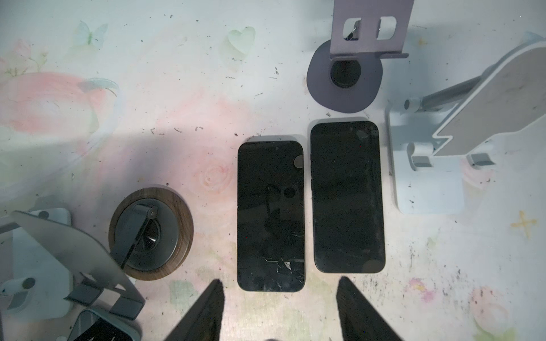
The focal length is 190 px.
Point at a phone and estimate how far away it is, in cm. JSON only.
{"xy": [270, 161], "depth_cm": 21.3}
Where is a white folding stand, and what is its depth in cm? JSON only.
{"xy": [442, 126], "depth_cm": 13.9}
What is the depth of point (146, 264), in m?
0.203
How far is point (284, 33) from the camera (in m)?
0.233
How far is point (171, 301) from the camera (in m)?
0.209
